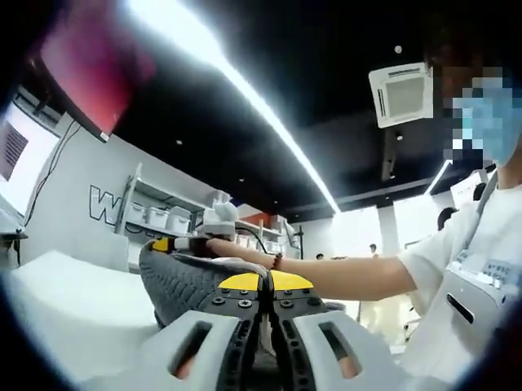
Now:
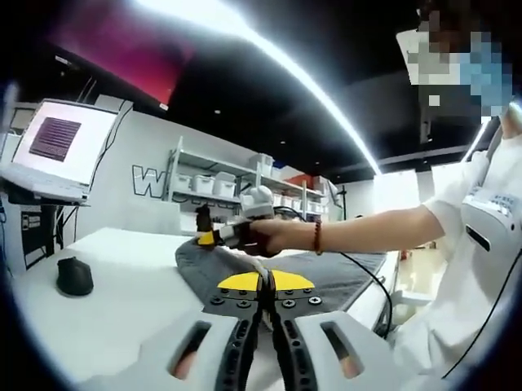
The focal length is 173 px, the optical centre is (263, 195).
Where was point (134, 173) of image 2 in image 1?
[91, 193]
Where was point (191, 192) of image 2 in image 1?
[144, 224]
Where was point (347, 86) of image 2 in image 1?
[310, 127]
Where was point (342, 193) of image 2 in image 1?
[300, 234]
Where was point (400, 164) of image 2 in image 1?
[360, 202]
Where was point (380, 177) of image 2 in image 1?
[339, 215]
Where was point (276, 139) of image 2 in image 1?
[235, 176]
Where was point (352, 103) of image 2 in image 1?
[315, 142]
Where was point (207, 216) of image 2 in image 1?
hidden
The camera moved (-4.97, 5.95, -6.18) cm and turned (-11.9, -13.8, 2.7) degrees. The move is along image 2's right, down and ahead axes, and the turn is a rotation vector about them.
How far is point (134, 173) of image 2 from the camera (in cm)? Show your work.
In image 1: (91, 193)
Lens distortion: too large to triangulate
Depth by eye ≈ 208.7 cm
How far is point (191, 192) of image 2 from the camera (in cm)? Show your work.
In image 1: (144, 224)
Lens distortion: too large to triangulate
Depth by eye ≈ 221.7 cm
